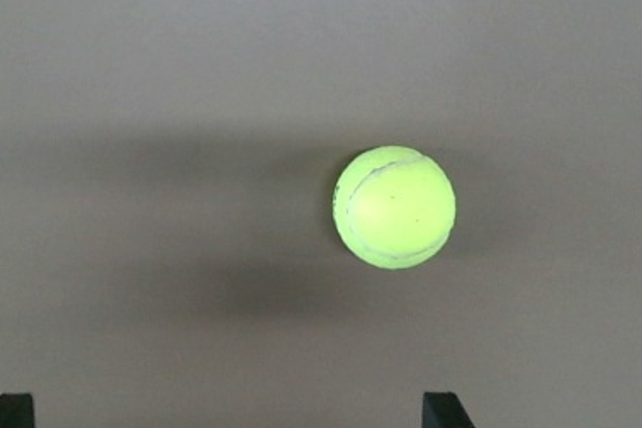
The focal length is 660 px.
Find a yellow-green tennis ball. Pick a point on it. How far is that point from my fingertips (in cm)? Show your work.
Where the fingertips would meet: at (230, 404), depth ≈ 16.4 cm
Yellow-green tennis ball: at (393, 194), depth ≈ 34.5 cm
Ahead = object depth - fingertip depth = 34.5 - 16.4 = 18.1 cm
Right of the fingertips ≈ 7.4 cm
Down from the fingertips ≈ -4.2 cm
Straight-line distance = √(ahead² + right² + down²) = √(18.1² + 7.4² + (-4.2)²) = 20.0 cm
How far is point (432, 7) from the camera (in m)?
0.378
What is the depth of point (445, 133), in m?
0.393
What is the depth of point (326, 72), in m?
0.386
